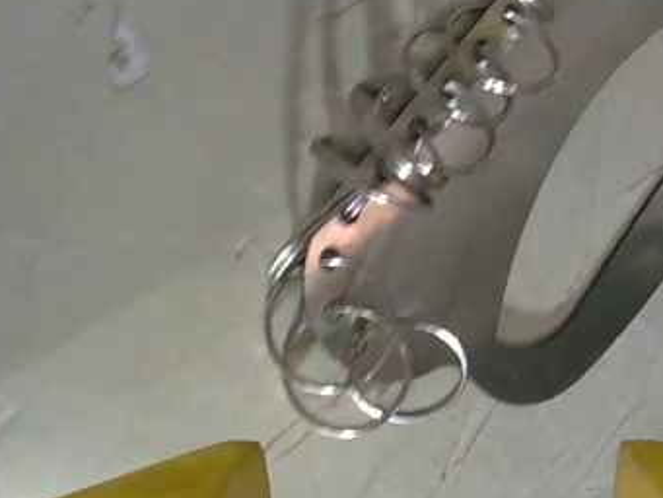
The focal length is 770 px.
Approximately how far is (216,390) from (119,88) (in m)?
0.052

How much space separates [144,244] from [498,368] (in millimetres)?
78

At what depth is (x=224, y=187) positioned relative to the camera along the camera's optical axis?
0.416 feet

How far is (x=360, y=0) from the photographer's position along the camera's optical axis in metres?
0.130

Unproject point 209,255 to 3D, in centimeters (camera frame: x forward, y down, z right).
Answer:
(12.8, 0.1, -1.9)

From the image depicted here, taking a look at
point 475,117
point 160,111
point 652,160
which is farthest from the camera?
point 652,160

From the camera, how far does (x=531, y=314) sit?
0.162 metres

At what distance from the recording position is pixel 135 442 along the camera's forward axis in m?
0.129

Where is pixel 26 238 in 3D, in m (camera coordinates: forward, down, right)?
(0.116, -0.002, -0.043)

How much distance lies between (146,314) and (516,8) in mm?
88

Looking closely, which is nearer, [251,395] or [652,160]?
[251,395]

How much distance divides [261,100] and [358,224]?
2.9 cm

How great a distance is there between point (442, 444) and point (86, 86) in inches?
3.79

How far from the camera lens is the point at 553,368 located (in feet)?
0.549

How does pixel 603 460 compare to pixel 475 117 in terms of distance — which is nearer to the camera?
pixel 475 117

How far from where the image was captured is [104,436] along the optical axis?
127 mm

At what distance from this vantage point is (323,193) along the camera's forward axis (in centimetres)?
13.5

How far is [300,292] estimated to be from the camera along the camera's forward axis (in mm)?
136

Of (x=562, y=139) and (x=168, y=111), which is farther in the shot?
(x=562, y=139)

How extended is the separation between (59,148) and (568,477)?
13.2 cm

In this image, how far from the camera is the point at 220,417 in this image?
13.5 centimetres

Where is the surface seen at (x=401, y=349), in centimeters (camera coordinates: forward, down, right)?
(14.8, 1.9, 1.4)

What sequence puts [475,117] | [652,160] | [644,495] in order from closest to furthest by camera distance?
[644,495] < [475,117] < [652,160]
